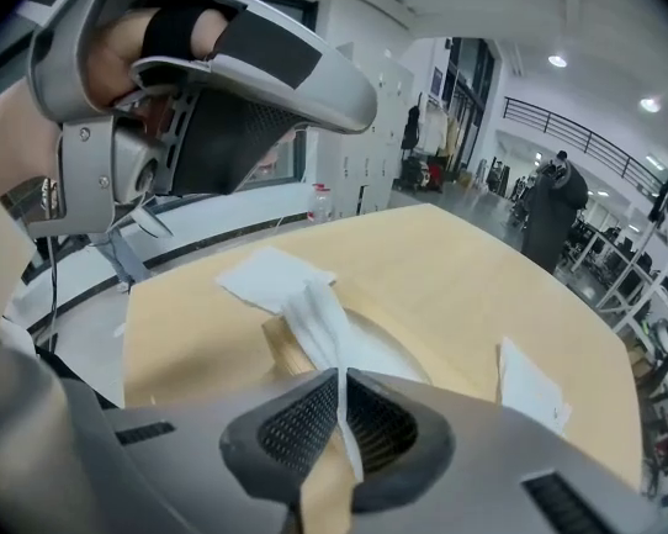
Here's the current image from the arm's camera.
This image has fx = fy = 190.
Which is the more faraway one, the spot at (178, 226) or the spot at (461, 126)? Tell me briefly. The spot at (461, 126) is farther.
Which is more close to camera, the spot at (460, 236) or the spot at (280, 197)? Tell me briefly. The spot at (460, 236), it seems.
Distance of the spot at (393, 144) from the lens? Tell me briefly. The depth is 180 cm.
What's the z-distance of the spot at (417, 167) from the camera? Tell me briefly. About 246 cm from the camera.
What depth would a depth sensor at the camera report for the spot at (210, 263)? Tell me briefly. Approximately 33 cm.
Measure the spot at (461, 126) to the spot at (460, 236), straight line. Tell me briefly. 519 cm
